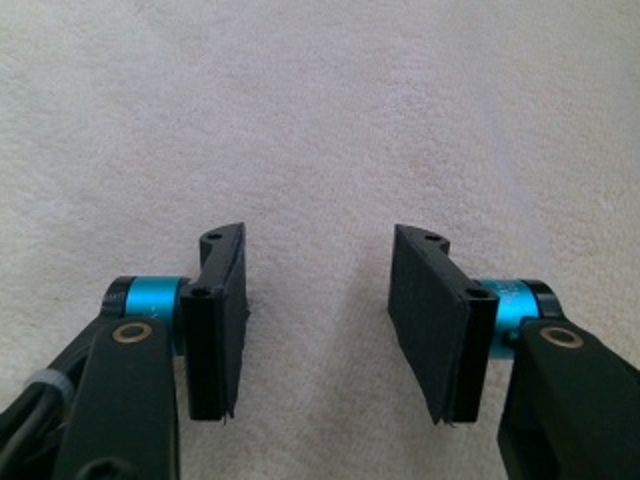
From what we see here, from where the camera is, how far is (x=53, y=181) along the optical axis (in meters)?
0.12

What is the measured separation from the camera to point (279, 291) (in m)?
0.13

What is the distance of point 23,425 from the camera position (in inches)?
2.19

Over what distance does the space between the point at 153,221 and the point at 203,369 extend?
0.07 m

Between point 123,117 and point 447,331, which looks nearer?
point 447,331

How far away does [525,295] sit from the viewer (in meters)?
0.09

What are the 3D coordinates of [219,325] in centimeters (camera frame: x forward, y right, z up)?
(7.3, -1.7, -1.5)

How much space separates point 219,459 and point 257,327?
0.115ft

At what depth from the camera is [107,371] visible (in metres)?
0.06

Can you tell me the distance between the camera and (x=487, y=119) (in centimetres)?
17.0

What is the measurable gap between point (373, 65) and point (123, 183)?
102mm

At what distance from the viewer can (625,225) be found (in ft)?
0.53

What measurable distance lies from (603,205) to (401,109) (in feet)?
0.26

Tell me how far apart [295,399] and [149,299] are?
0.06 meters

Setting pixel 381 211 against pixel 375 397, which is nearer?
pixel 375 397

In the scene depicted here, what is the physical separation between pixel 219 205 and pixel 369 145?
5.7 cm

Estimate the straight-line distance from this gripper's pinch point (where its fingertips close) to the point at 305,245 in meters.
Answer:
0.02

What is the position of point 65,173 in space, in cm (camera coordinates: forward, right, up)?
(12.5, -7.8, 2.1)

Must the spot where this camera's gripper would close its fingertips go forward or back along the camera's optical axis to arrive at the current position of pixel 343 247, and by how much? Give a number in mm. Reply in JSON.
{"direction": "forward", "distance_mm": 24}

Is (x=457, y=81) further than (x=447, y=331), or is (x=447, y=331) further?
(x=457, y=81)

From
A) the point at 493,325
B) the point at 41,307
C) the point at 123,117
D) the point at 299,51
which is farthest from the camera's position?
the point at 299,51

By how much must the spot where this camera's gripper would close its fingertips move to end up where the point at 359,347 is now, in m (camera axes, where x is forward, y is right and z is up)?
(0.013, 0.012, -0.023)

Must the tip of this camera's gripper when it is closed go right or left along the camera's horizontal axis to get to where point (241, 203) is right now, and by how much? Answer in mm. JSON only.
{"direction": "left", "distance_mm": 24}

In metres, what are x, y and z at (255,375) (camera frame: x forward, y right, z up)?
(0.117, -0.018, -0.037)

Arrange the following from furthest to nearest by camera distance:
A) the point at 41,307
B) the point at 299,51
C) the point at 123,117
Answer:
the point at 299,51, the point at 123,117, the point at 41,307

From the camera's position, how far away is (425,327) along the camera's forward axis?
88 mm

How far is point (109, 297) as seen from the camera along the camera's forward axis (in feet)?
0.26
